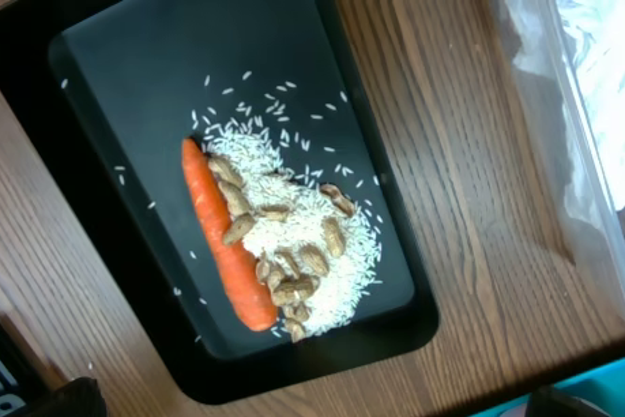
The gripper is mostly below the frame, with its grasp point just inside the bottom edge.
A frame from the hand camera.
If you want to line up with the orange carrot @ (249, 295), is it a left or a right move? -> To line up with the orange carrot, the gripper must shift left.
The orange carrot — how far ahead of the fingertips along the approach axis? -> The gripper's remaining advance to be level with the orange carrot is 173 millimetres.
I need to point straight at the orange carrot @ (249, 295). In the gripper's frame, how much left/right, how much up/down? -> In gripper coordinates, pointing the fingers straight at the orange carrot @ (249, 295) calls for a shift of 43 millimetres left and 81 millimetres down.
